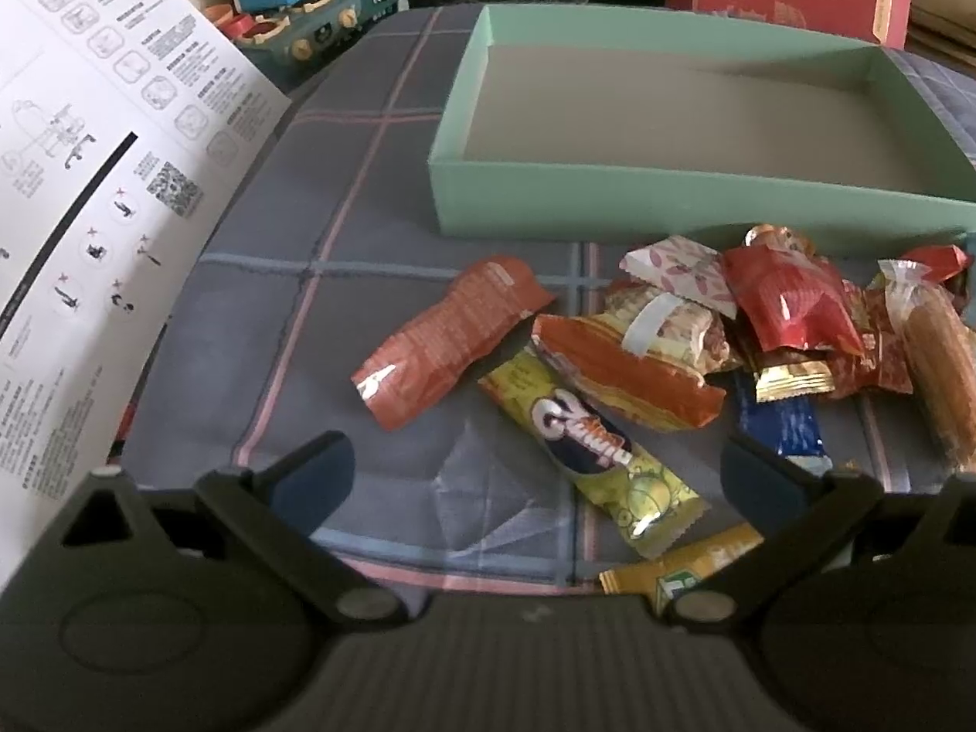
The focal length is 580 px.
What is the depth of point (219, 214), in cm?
47.0
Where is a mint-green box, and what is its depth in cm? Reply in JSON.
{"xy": [586, 121], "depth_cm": 42.9}
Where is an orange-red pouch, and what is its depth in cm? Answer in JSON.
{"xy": [423, 358], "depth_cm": 28.0}
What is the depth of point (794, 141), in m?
0.420
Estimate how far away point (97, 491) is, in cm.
6.9
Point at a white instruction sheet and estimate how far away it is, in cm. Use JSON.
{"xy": [88, 128], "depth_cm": 36.5}
